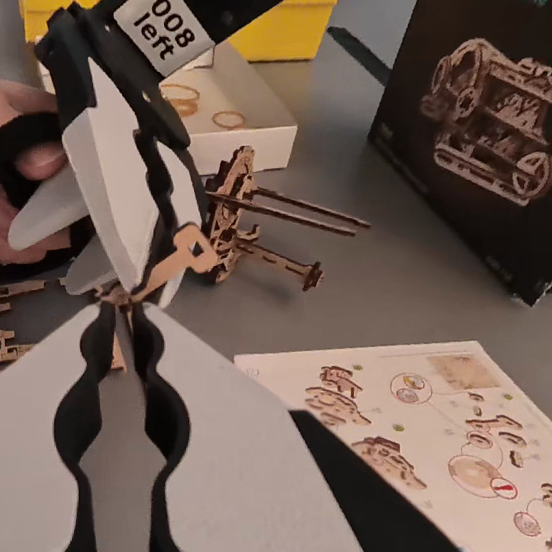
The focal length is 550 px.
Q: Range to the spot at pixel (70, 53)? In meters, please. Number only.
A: 0.188
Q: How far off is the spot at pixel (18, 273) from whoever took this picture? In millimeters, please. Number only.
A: 301
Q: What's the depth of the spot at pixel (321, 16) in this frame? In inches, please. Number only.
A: 23.0
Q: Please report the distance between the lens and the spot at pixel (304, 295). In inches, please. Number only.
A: 13.7
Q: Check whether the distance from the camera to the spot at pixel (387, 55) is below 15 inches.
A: no
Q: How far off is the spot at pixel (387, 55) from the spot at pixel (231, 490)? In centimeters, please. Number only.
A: 63.6
